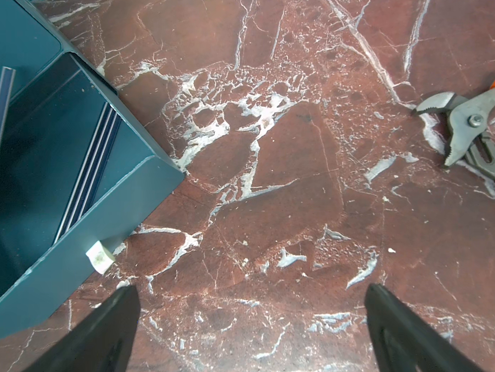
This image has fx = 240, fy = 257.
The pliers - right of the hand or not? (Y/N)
Y
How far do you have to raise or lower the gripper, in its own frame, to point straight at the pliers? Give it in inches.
You need 1.1 inches up.
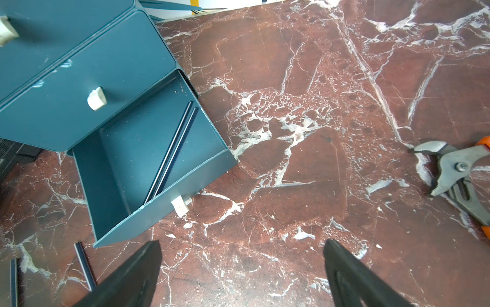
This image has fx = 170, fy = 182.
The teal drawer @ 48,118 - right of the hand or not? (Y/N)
N
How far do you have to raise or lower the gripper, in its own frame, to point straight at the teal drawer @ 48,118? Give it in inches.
You need 1.3 inches up.
